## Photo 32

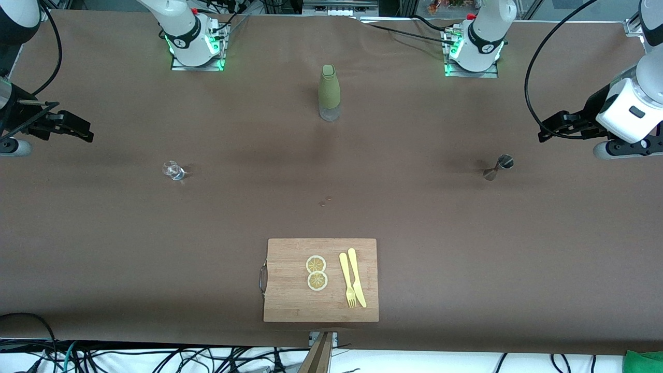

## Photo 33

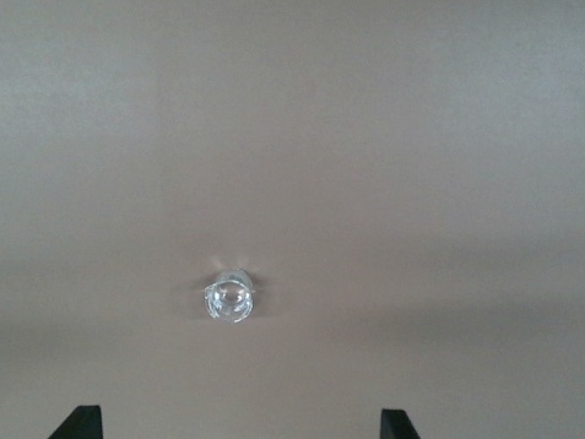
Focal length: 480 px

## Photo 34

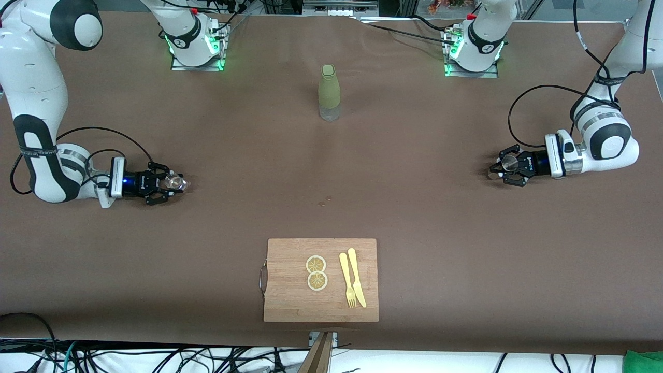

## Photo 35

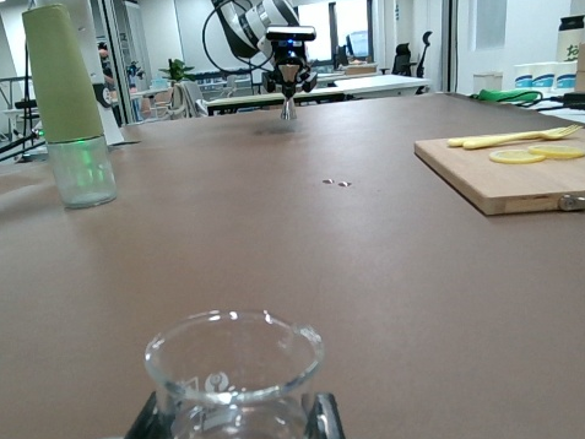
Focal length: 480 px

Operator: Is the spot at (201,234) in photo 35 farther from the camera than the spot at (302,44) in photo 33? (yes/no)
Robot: no
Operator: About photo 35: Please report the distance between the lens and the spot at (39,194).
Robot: 27.2 inches
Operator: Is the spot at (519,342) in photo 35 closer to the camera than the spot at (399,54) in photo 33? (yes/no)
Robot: yes
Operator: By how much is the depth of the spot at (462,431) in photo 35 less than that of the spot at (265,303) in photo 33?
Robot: 14.6 inches
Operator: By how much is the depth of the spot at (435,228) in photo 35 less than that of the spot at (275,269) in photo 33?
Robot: 5.7 inches
